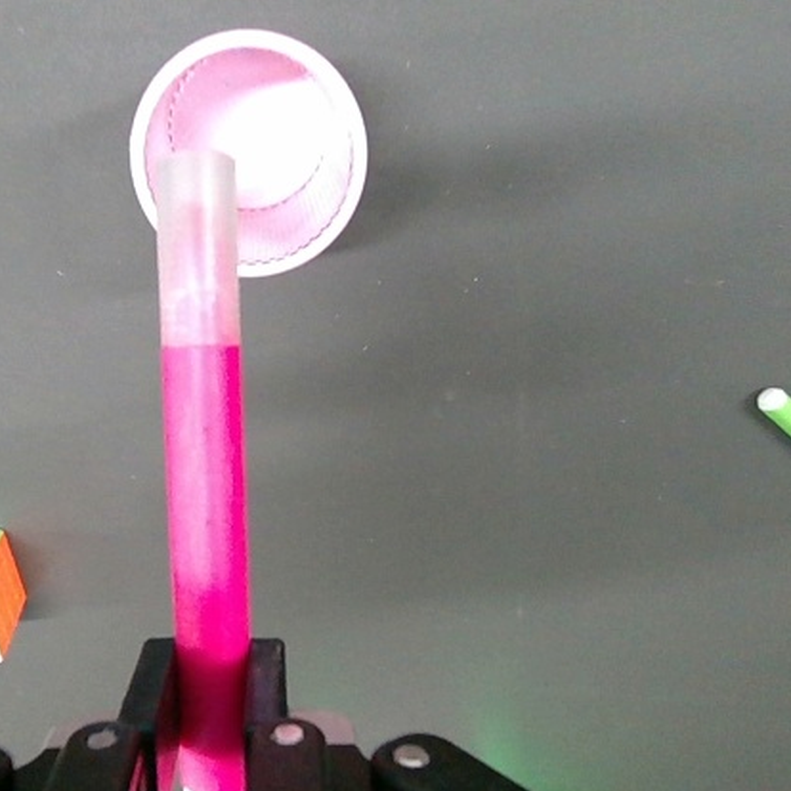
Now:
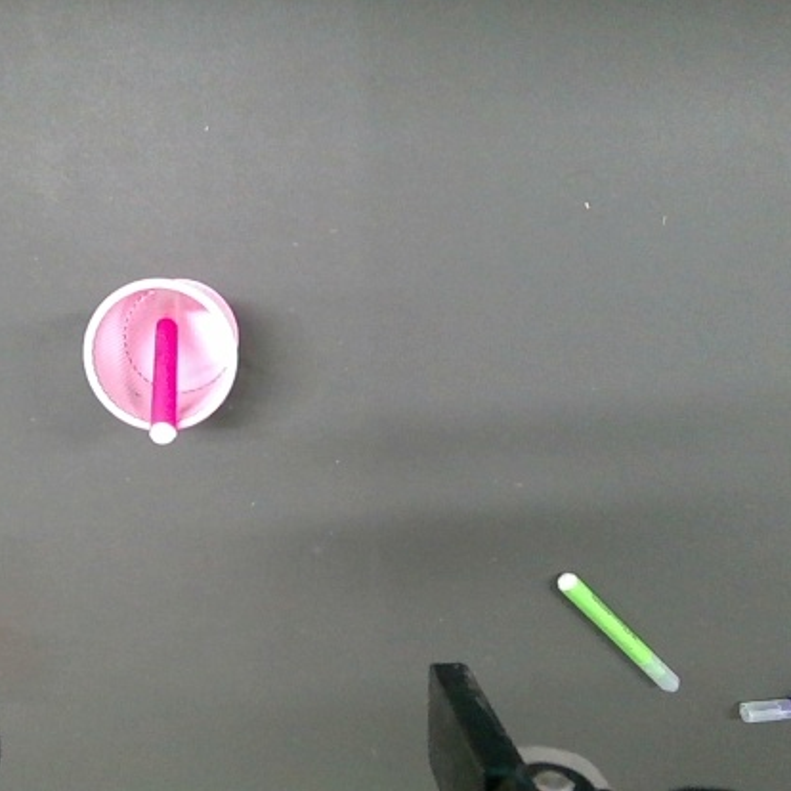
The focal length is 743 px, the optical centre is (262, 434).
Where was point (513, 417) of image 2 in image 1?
[720, 188]
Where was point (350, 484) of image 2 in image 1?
[493, 307]
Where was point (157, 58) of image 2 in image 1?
out of view
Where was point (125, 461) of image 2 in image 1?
hidden
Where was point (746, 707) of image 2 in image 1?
out of view
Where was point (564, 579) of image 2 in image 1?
[767, 397]
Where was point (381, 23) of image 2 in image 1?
out of view
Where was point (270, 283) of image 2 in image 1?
[375, 25]
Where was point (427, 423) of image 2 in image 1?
[599, 211]
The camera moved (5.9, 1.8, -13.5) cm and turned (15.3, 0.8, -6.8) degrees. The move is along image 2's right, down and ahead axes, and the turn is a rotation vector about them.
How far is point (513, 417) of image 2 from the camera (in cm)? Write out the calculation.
Same point in image 1: (720, 188)
Lens distortion: small
Without the rotation = (720, 188) rotated by (-15.3, -0.8, 6.8) degrees = (701, 447)
Shift in x = 701 − 513 = 188 px
Pixels from centre = 701 − 262 = 439 px
Depth = (focal length × move right − pixels from centre × move ahead) / shift = (743 × 5.9 − 439 × (-13.5)) / 188 = (4383.7 − (-5926.5)) / 188 = 10310.2 / 188 = 54.8 cm
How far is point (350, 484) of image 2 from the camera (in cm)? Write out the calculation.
Same point in image 1: (493, 307)
Lens distortion: small
Without the rotation = (493, 307) rotated by (-15.3, -0.8, 6.8) degrees = (482, 534)
Shift in x = 482 − 350 = 132 px
Pixels from centre = 482 − 262 = 220 px
Depth = (focal length × move right − pixels from centre × move ahead) / shift = (743 × 5.9 − 220 × (-13.5)) / 132 = (4383.7 − (-2970)) / 132 = 7353.7 / 132 = 55.7 cm
